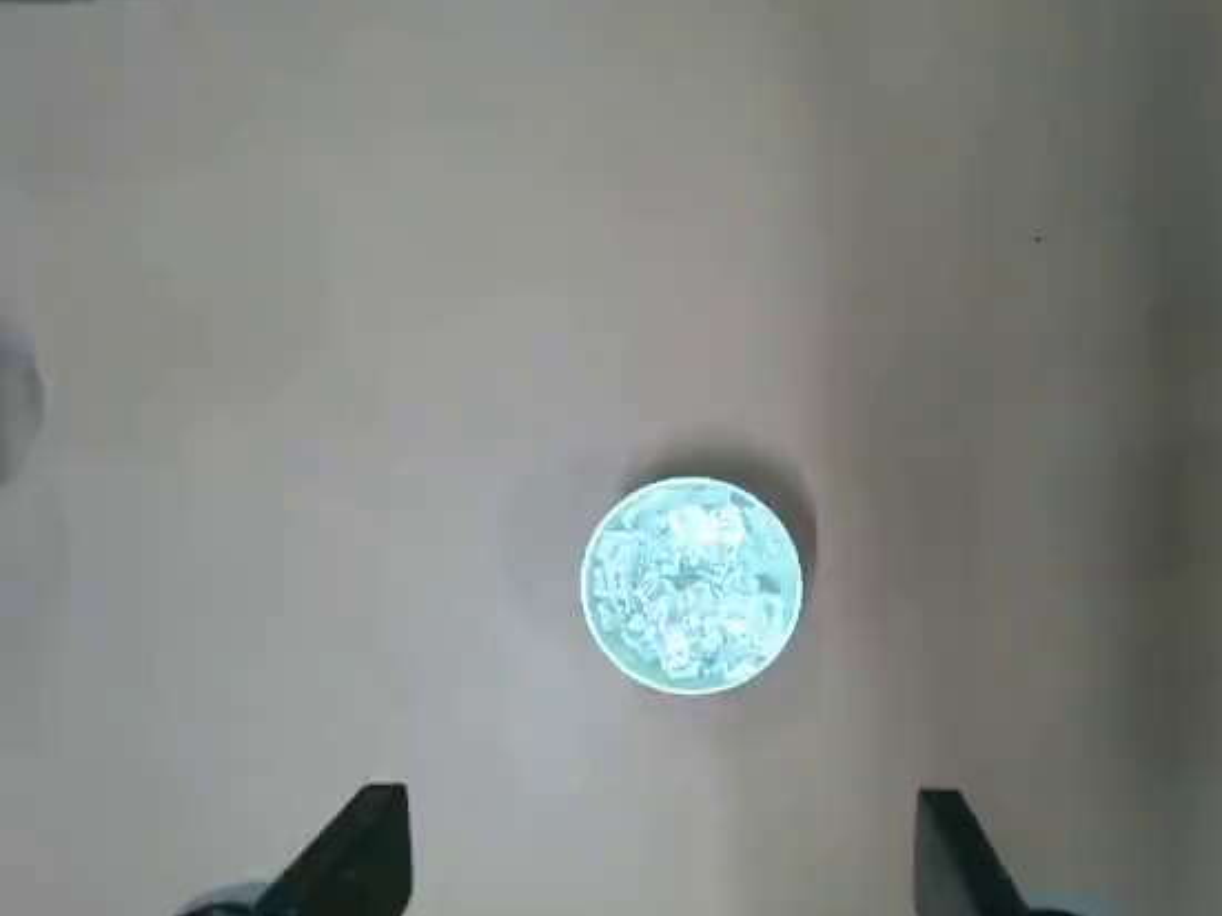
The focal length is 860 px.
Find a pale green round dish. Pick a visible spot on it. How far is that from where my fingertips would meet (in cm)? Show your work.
Where the fingertips would meet: at (668, 801), depth ≈ 15.6 cm
Pale green round dish: at (693, 571), depth ≈ 53.7 cm
Ahead = object depth - fingertip depth = 53.7 - 15.6 = 38.1 cm
Right of the fingertips ≈ -0.4 cm
Down from the fingertips ≈ -2.0 cm
Straight-line distance = sqrt(ahead^2 + right^2 + down^2) = sqrt(38.1^2 + (-0.4)^2 + (-2.0)^2) = 38.2 cm
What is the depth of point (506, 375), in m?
0.561
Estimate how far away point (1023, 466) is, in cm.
56.7
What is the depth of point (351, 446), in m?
0.568
